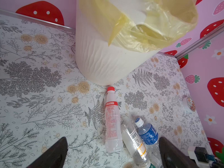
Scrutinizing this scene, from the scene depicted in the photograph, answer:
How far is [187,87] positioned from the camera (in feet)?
2.381

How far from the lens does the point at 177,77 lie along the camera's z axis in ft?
2.167

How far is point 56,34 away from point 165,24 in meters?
0.403

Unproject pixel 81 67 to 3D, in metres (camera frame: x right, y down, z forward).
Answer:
(-0.106, -0.053, 0.336)

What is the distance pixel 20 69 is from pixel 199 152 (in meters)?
0.612

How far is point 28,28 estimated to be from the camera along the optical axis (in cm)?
34.8

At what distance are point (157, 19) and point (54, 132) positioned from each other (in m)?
0.345

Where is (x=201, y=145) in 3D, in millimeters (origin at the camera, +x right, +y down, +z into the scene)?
(516, 334, 517)

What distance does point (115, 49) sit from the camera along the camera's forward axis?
0.198m

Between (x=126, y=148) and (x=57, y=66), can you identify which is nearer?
(x=126, y=148)

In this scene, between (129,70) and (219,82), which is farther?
(219,82)

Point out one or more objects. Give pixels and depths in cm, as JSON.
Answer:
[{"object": "tape roll", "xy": [190, 104], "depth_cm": 57.3}, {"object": "cream ribbed bin", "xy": [99, 65], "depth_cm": 26.4}]

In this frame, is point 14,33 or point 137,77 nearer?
point 14,33

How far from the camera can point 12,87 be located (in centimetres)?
27.1

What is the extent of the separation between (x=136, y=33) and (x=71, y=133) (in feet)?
0.997

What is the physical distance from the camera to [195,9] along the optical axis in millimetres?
212

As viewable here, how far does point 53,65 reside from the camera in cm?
33.8

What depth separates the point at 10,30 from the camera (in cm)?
32.2
